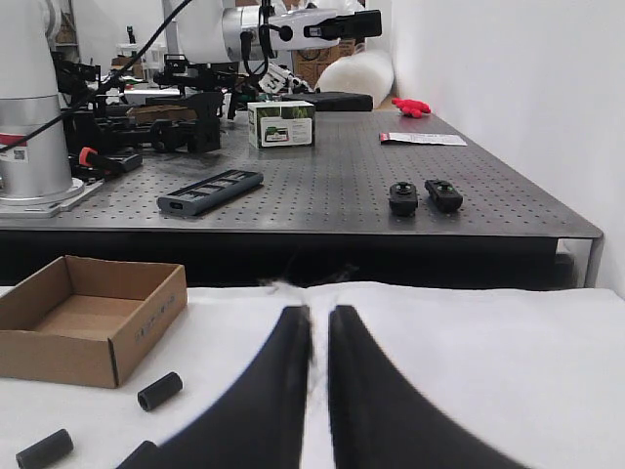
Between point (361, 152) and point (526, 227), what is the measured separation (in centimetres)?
50.1

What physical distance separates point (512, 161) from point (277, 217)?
549 millimetres

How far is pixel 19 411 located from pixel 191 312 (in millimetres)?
188

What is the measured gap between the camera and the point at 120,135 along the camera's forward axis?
103.8cm

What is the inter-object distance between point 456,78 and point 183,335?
3.868ft

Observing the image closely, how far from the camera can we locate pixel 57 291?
54.7 centimetres

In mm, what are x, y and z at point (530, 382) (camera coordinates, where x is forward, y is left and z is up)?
(435, -193, -153)

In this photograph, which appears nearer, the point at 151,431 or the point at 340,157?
the point at 151,431

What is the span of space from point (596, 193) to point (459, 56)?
2.701 feet

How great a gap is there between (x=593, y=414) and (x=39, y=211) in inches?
27.35

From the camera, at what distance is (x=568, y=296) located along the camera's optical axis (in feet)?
1.916

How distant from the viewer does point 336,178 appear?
34.66 inches

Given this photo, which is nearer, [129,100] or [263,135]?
[263,135]

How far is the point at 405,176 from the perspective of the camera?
90.1 cm

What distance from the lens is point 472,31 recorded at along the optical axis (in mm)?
1239

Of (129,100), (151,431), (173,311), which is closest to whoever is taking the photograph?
(151,431)

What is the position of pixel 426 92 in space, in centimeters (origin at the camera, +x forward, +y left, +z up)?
(183.4, -41.7, 46.8)

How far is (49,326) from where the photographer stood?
511 mm

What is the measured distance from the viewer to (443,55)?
1541mm

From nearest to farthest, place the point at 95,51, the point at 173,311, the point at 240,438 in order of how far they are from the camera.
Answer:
the point at 240,438 → the point at 173,311 → the point at 95,51

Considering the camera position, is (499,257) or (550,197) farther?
(550,197)

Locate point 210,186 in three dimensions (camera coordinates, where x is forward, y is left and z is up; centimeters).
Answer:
(74.9, 16.9, 4.4)

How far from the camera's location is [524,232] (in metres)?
0.638
